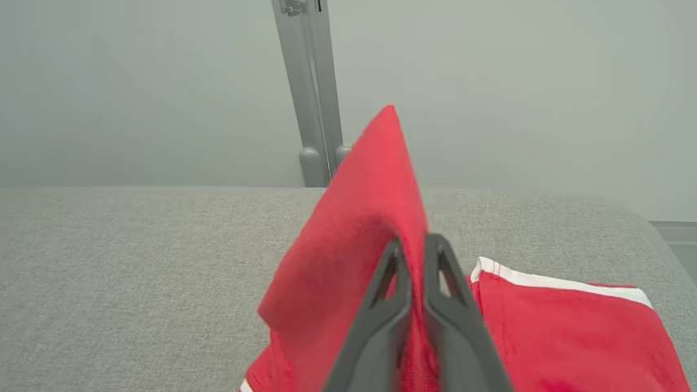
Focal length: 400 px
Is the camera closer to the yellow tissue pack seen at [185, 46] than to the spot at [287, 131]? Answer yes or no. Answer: I can't answer that: there isn't a yellow tissue pack in the photo.
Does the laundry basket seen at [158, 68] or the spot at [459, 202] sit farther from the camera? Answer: I can't answer that: there isn't a laundry basket in the photo.
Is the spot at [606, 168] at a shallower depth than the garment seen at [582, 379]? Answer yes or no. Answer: No.
